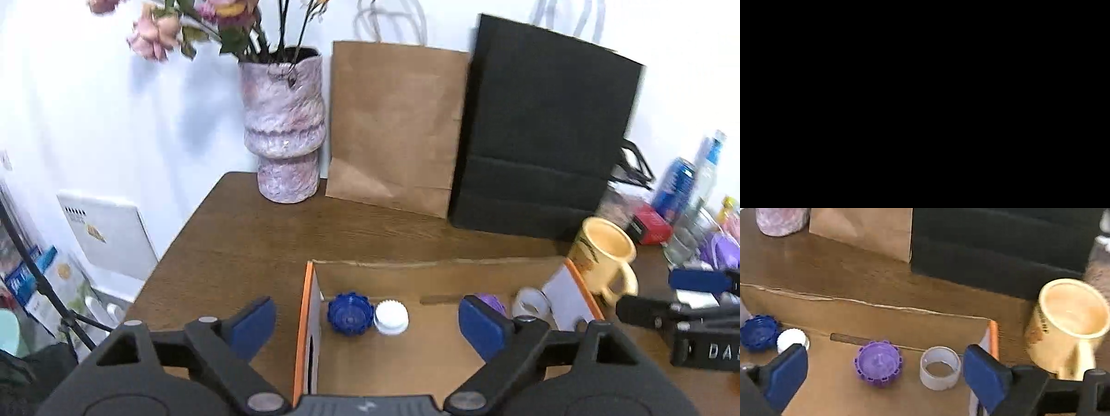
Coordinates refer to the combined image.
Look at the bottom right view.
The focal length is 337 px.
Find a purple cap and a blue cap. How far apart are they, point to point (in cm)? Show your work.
Purple cap: at (879, 363), depth ≈ 36.1 cm
Blue cap: at (758, 334), depth ≈ 40.1 cm
Gap across the image ≈ 15.6 cm
Depth gap = 40.1 - 36.1 = 4.0 cm
Straight-line distance = √(gap across the image² + depth gap²) = √(15.6² + 4.0²) = 16.1 cm
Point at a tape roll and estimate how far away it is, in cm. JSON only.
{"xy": [940, 367], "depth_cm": 37.3}
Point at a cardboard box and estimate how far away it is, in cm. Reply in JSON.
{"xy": [868, 307], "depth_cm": 37.6}
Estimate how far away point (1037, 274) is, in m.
0.433
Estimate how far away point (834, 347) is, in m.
0.407
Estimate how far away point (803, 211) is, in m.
0.610
